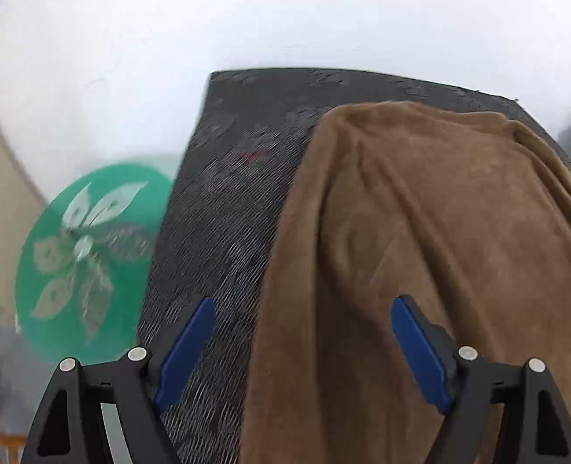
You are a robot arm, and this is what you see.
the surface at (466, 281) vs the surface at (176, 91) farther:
the surface at (176, 91)
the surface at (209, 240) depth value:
9 inches
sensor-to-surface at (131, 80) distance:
17 inches
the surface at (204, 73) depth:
18 inches
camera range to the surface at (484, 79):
19 inches
